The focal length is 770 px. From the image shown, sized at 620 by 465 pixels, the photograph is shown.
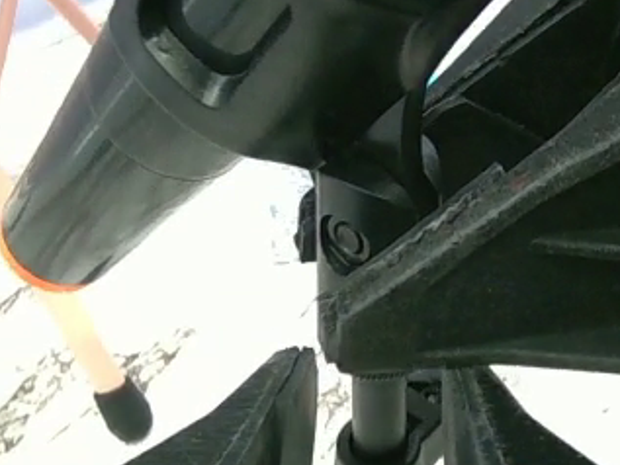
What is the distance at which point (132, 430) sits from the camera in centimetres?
34.5

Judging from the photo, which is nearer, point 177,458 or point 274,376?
point 177,458

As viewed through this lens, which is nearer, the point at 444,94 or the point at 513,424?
the point at 513,424

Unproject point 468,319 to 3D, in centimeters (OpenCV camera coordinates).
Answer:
(2.6, 1.4, 12.3)

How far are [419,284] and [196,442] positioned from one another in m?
0.041

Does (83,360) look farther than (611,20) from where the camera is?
Yes

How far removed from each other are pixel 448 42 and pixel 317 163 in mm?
31

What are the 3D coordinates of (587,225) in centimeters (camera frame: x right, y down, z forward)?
(4.4, -0.1, 11.8)

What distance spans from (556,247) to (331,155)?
40 mm

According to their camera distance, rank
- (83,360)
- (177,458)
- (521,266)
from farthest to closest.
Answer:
(83,360) > (521,266) > (177,458)

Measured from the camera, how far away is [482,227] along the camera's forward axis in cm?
11.4

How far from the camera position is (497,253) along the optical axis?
11.7 cm

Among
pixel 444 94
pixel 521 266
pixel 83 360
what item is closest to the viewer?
pixel 521 266

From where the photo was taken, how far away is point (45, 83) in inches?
23.60

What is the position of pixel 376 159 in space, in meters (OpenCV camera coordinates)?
(0.011, -0.012, 0.125)

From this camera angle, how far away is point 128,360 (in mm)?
389

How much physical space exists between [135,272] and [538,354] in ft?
1.108

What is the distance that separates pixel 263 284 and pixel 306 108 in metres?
0.307

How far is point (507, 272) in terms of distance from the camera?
12.0cm

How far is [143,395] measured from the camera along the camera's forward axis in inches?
13.99

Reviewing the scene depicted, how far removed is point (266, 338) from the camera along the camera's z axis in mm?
393

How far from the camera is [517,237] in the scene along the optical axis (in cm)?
11.7
